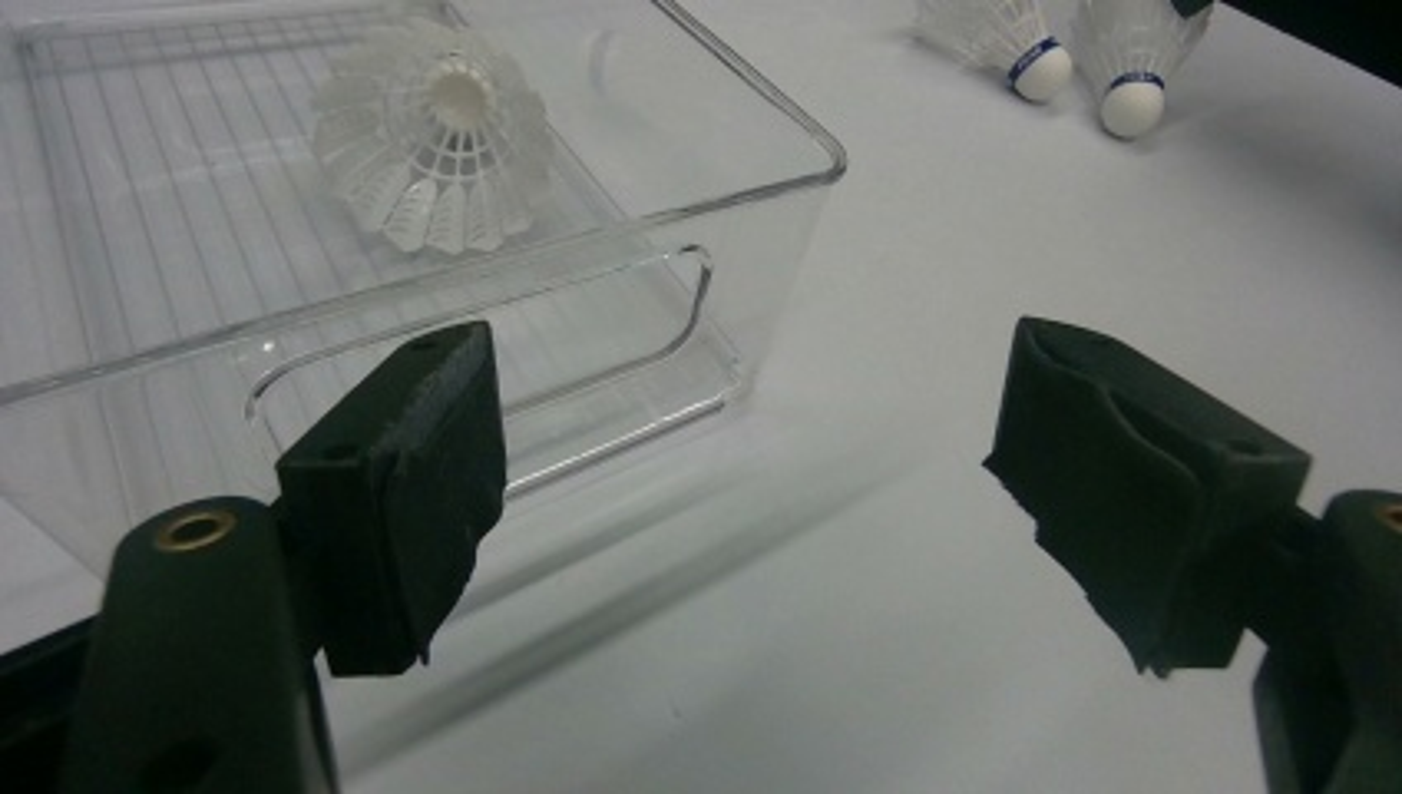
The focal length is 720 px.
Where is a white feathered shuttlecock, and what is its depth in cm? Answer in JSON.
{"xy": [431, 140], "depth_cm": 23.2}
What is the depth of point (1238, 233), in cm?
31.8
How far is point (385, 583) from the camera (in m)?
0.070
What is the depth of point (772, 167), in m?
0.174
